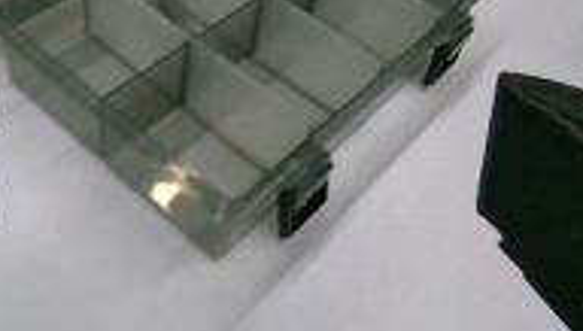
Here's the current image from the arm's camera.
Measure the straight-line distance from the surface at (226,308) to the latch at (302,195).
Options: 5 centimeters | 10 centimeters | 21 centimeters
5 centimeters
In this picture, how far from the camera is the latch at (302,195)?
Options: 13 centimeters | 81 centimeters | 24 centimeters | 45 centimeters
24 centimeters
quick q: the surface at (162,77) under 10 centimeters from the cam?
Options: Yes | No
No
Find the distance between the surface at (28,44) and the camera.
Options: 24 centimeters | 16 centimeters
24 centimeters
